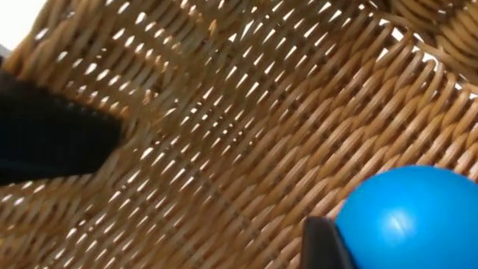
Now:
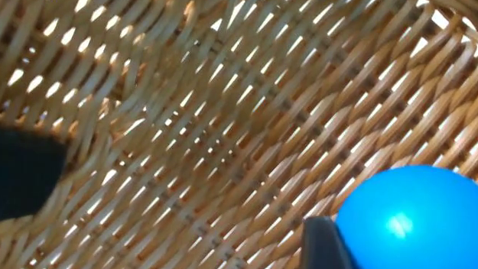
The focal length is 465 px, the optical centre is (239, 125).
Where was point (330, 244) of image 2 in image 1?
on the gripper
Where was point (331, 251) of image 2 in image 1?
on the gripper
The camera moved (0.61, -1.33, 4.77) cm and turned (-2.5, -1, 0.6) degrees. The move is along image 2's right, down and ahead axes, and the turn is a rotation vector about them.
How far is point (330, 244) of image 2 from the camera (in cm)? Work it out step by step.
Match in image 1: it moves with the camera, so can't triangulate
Estimated depth ≈ 9.9 cm
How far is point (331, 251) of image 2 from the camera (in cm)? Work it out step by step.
Match in image 1: it moves with the camera, so can't triangulate
Estimated depth ≈ 9.6 cm
